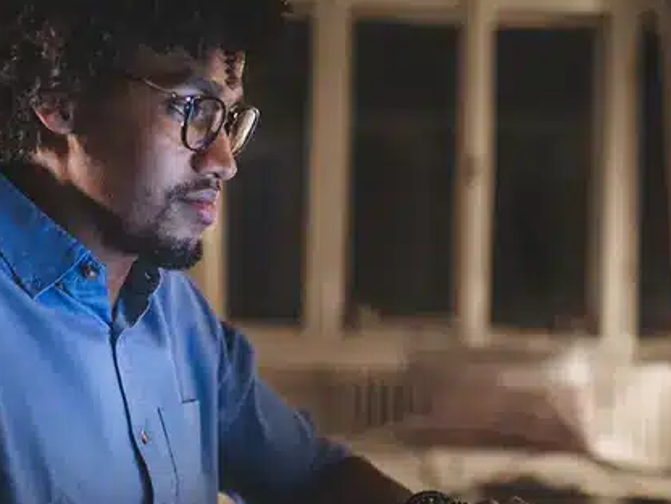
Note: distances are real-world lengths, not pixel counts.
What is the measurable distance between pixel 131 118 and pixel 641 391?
10.5 feet

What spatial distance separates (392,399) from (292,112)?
1.21 m

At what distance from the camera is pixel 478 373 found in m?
4.06

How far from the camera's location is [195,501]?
133 centimetres

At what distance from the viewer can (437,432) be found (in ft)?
13.1

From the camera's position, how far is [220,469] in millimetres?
1561

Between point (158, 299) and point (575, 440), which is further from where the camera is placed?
point (575, 440)

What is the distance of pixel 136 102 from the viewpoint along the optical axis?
4.26ft

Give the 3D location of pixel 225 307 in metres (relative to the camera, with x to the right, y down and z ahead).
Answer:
(-0.38, 0.19, 4.34)

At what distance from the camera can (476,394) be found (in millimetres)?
4033

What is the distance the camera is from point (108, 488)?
3.94 feet

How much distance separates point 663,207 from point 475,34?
89cm

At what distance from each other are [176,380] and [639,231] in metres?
3.26

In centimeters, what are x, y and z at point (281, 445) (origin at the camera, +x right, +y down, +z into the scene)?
(-7, 23, 153)

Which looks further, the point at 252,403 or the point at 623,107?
the point at 623,107

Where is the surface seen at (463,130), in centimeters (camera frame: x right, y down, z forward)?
(45, -43, 443)

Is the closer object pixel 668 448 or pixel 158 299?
pixel 158 299

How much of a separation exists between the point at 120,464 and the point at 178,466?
0.33ft

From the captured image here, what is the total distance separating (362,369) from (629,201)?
1.09m

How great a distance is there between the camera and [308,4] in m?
4.46

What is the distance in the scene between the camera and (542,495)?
1.85 metres
